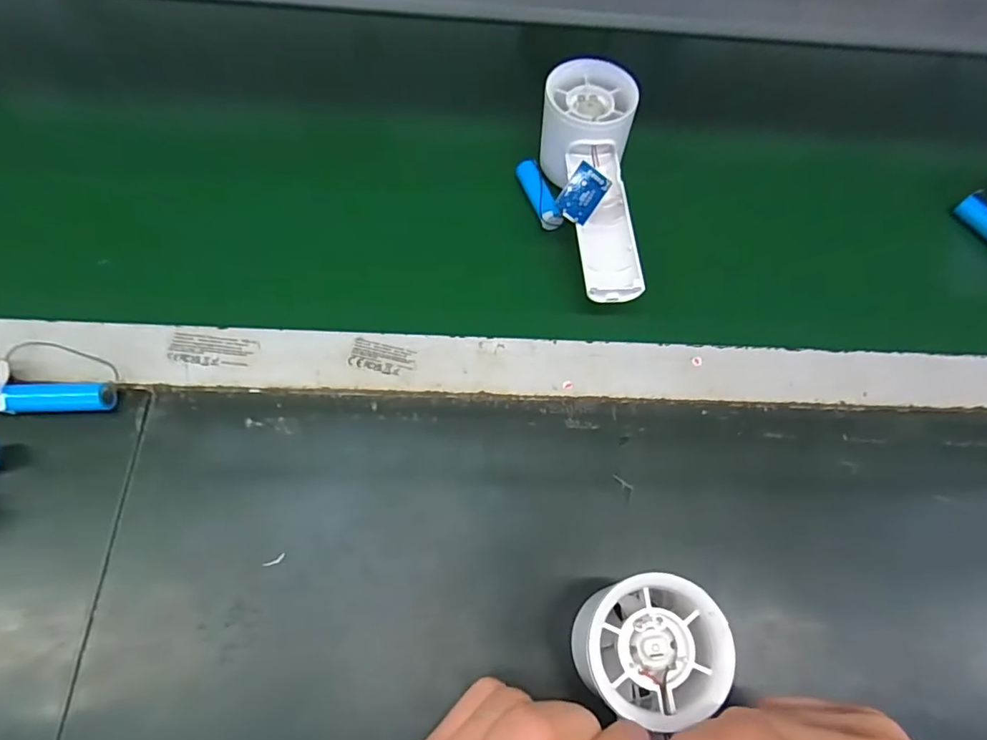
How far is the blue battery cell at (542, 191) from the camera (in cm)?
34.9
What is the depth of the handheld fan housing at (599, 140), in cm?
32.6
